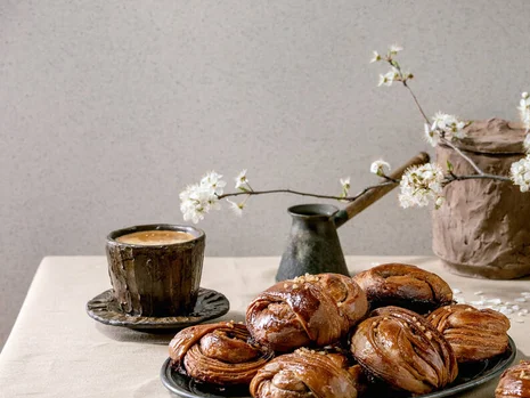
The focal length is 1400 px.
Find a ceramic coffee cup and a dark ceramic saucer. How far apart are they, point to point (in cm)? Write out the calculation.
Ceramic coffee cup: pixel (156, 268), depth ≈ 132.1 cm
Dark ceramic saucer: pixel (120, 318), depth ≈ 132.1 cm
Difference across the image ≈ 5.9 cm
Depth difference = 132.1 - 132.1 = 0.0 cm
Total distance = √(difference across the image² + depth difference²) = √(5.9² + 0.0²) = 5.9 cm
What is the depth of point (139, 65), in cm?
166.7
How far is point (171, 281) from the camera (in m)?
1.329
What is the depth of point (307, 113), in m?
1.679
